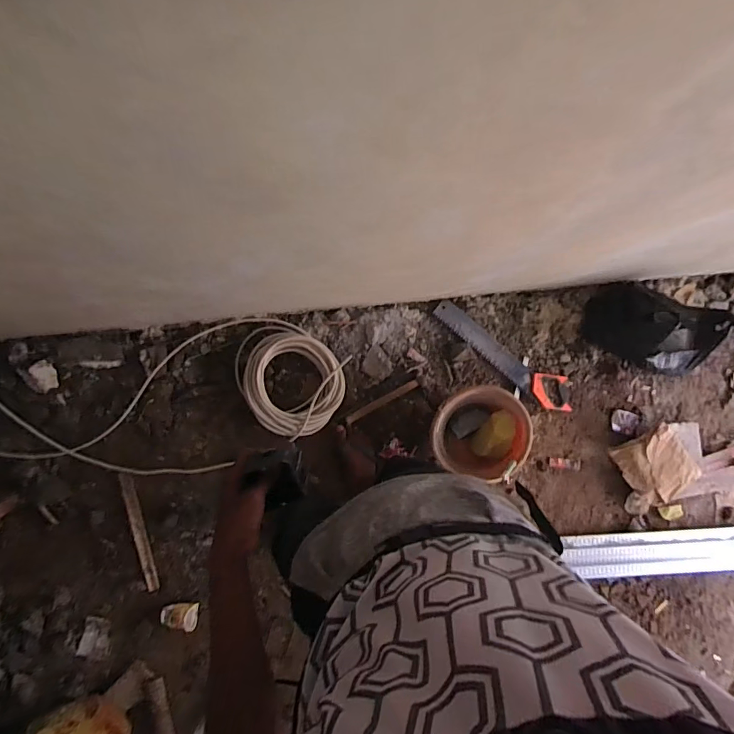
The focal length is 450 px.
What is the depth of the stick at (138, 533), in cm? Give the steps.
Edges: (124, 474), (154, 592)
Actual span ~ 35.5 cm
Span in pixels = sqrt((154 - 124)**2 + (592 - 474)**2) = 122 px
Distance = focal length * actual span / span in pixels = 450 * 35.5 / 122 = 130.9 cm
